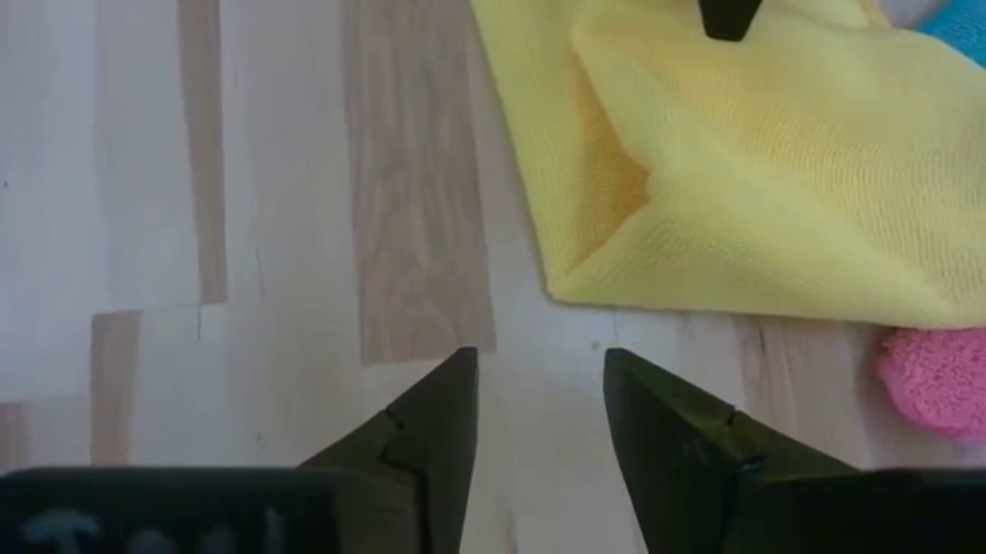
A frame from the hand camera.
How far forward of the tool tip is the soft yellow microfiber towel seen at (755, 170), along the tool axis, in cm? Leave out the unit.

7.3

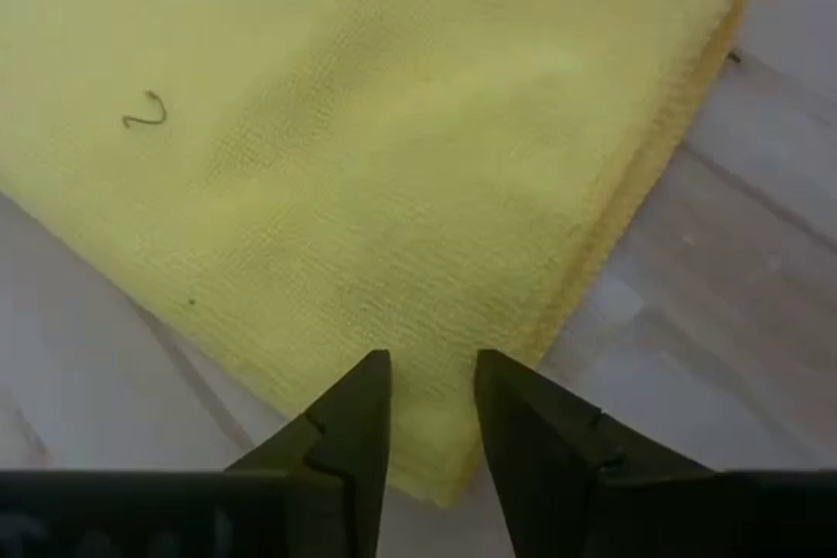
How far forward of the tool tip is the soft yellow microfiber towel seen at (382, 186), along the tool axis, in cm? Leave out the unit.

2.5

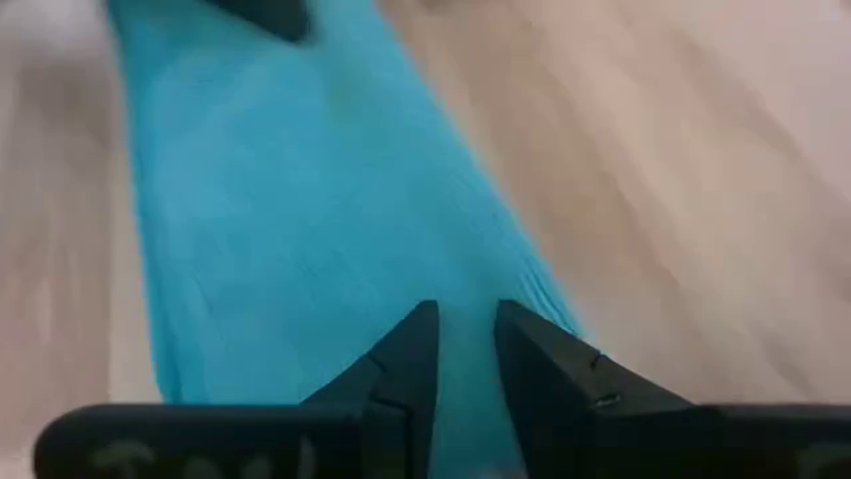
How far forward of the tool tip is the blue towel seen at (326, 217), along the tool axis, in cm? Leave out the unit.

3.3

